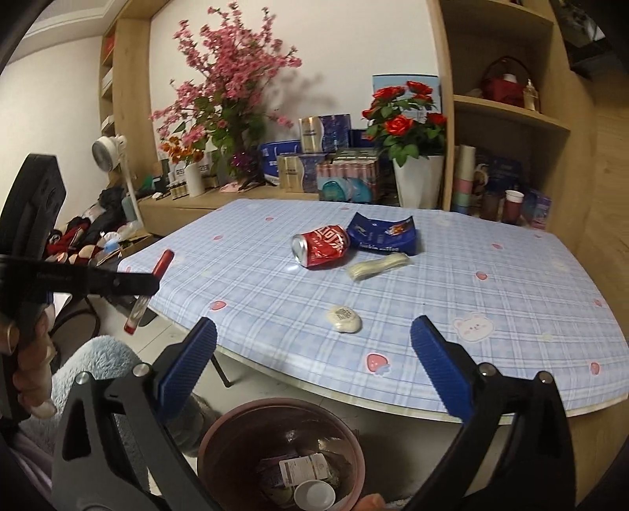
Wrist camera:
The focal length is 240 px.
What is the depth value of the crushed red can? Answer in centimetres. Answer: 44.8 cm
Locate a blue packet with one point. Answer: x=383, y=233
Does this frame include the bin? True or false? Answer: true
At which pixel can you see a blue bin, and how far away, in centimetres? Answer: I can't find the blue bin in this picture.
